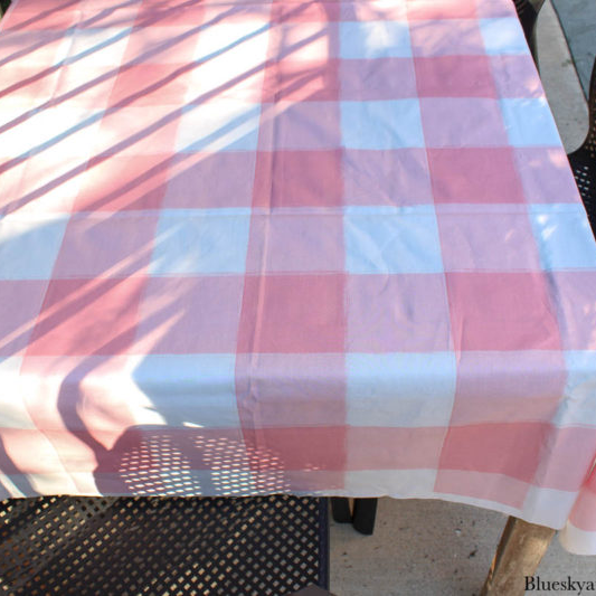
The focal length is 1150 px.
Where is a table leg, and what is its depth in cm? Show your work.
Location: (517, 557)
Opposite edges: (493, 595), (536, 524)
Size in pixels = √((536 - 493)² + (595 - 524)²) = 83 px
Real size ≈ 11.0 cm
Depth = focal length · real size / size in pixels = 1150 · 11.0 / 83 = 152.4 cm
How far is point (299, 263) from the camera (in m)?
1.33
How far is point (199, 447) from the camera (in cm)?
132.7
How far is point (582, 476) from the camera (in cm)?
131.0
